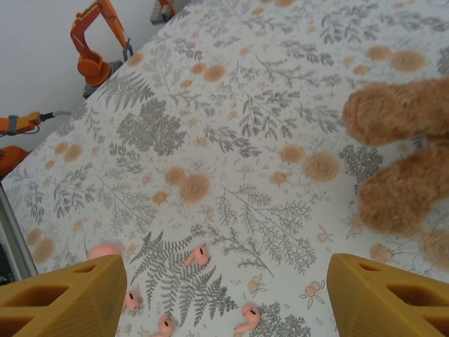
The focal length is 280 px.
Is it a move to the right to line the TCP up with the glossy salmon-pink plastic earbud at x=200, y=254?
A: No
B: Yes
A
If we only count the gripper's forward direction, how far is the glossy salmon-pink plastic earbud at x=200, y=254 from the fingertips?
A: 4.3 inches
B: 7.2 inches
B
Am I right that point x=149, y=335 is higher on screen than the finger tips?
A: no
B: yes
A
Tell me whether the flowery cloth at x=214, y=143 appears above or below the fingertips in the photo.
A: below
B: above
B
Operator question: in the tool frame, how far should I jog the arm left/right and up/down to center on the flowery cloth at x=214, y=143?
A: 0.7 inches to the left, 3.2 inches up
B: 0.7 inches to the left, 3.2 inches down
B
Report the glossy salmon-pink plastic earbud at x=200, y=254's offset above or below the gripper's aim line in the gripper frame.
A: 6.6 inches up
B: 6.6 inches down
B
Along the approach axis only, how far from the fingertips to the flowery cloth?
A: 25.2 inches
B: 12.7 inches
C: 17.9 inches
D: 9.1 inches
B
